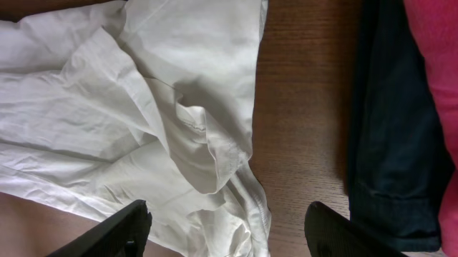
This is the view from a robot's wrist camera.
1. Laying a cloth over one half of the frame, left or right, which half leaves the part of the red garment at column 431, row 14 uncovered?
Left
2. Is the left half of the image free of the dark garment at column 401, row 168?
Yes
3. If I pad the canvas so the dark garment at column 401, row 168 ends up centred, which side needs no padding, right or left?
Left
